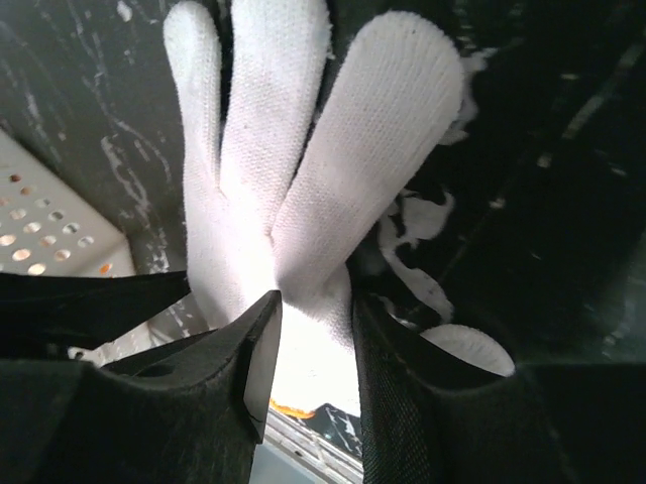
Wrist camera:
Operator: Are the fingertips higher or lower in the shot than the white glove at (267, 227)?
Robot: Lower.
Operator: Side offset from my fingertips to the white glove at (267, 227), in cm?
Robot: 1.7 cm to the left.
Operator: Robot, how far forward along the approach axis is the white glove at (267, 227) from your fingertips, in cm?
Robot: 1.2 cm.
